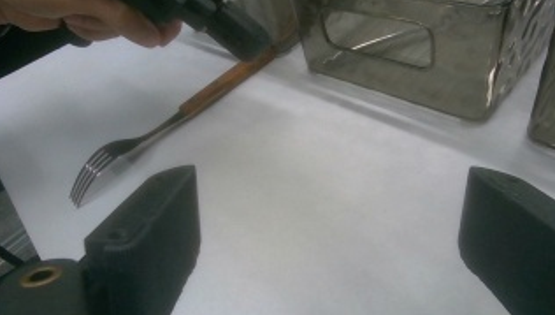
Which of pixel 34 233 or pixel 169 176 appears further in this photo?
pixel 34 233

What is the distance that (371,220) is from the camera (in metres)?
0.20

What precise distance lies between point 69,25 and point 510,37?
0.891ft

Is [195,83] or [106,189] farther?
[195,83]

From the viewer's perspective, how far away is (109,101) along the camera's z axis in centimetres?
36.9

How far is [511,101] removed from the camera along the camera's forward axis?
23.6cm

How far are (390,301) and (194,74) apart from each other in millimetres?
271

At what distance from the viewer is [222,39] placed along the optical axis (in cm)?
26.3

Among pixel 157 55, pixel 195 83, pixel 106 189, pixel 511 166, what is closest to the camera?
pixel 511 166

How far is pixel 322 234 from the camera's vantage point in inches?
8.13

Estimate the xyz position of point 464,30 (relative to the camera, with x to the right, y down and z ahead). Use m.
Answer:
(0.097, -0.065, 0.193)

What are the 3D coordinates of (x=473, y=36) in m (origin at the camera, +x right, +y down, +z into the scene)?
(0.102, -0.063, 0.193)

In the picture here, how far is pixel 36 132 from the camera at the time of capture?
362 mm

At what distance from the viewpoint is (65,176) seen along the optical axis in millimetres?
303

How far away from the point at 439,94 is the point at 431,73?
0.01m

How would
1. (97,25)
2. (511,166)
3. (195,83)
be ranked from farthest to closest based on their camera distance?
1. (195,83)
2. (97,25)
3. (511,166)

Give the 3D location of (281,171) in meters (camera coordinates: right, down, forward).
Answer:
(0.003, 0.009, 0.247)

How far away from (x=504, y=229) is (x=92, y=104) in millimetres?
375

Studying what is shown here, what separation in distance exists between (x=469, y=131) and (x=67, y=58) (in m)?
0.45

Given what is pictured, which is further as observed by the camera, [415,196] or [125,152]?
[125,152]

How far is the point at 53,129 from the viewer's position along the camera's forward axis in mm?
359

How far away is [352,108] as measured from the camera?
27.1 centimetres

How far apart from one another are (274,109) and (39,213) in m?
0.19
